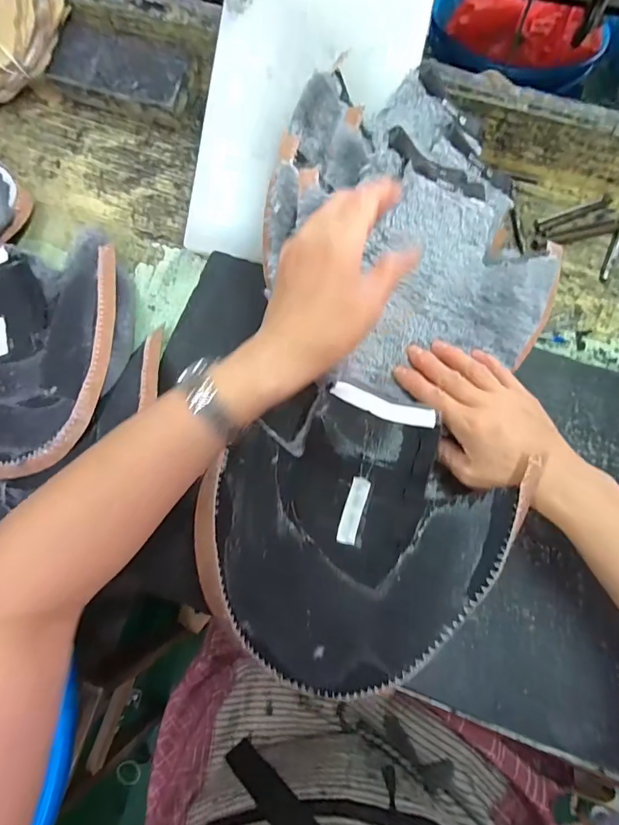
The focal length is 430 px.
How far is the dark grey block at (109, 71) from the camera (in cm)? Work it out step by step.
Endpoints: (56, 48), (186, 87)
Physical size ~ 15.4 cm
Size in the image = sqrt((186 - 56)**2 + (87 - 48)**2) = 136 px
Distance from the camera = focal length * physical size / size in the image = 430 * 15.4 / 136 = 48.7 cm
